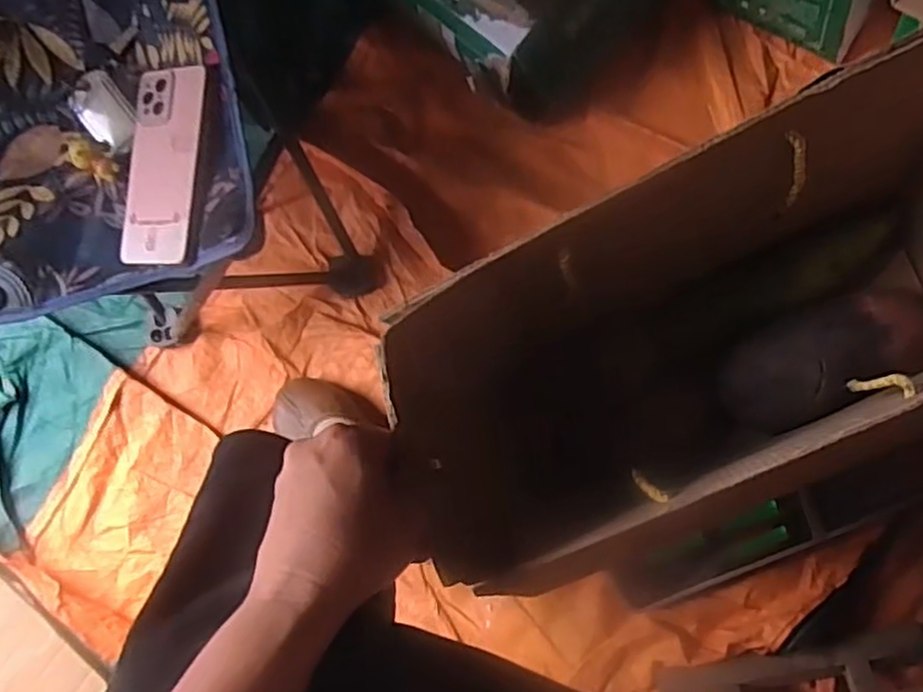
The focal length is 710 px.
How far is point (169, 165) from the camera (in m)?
0.584
